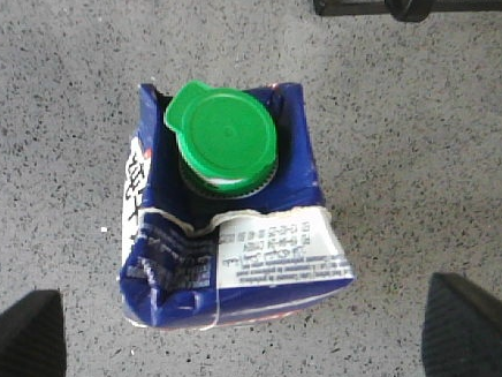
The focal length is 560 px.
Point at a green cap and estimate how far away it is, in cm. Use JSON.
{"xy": [222, 128], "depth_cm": 17.1}
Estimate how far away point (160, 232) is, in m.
0.16
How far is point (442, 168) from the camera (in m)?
0.40
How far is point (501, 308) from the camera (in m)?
0.09
